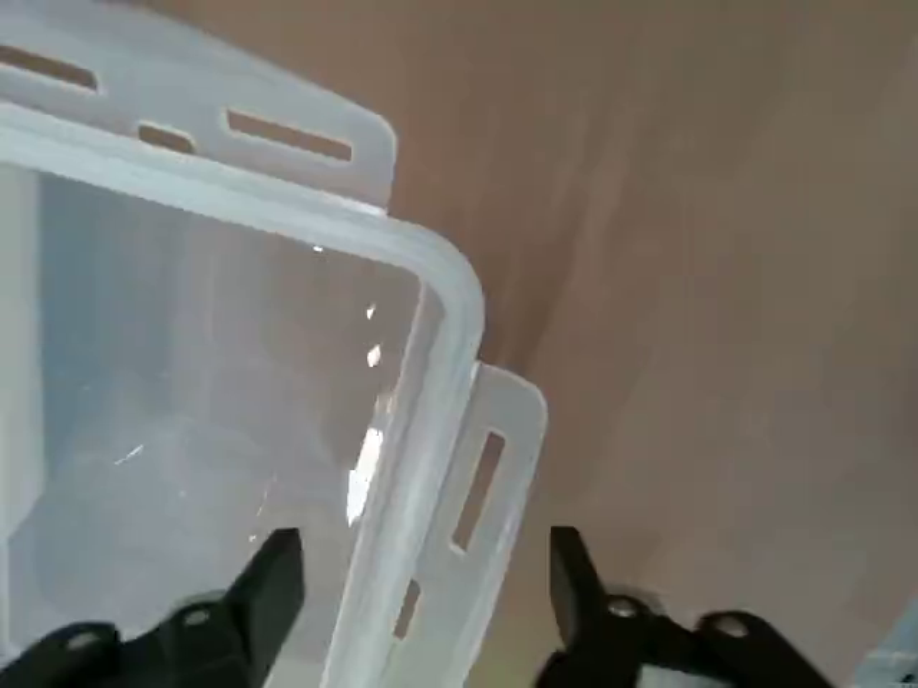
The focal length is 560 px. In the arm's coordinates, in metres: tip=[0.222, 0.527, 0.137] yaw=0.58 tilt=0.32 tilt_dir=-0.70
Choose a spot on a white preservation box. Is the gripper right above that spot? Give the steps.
White preservation box: at (237, 350)
Going straight down, the gripper lands at: (427, 500)
Offset right in the image ≈ -0.085 m
Offset up in the image ≈ 0.005 m
Image right, in the arm's axes = (cos(yaw), sin(yaw)) = (cos(0.58), sin(0.58)) = (0.836, 0.548)
Image up, in the arm's axes = (-sin(yaw), cos(yaw)) = (-0.548, 0.836)
Move = offset right × image right + offset up × image up = -0.085 × (0.836, 0.548) + 0.005 × (-0.548, 0.836) = (-0.074, -0.042) m
Target = tip + move = (0.222, 0.527) + (-0.074, -0.042) = (0.148, 0.485) m
Distance to move = √((-0.074)² + (-0.042)²) = 0.085 m
Lined up (within 0.02 m)? 0.085 ≥ 0.02, so no
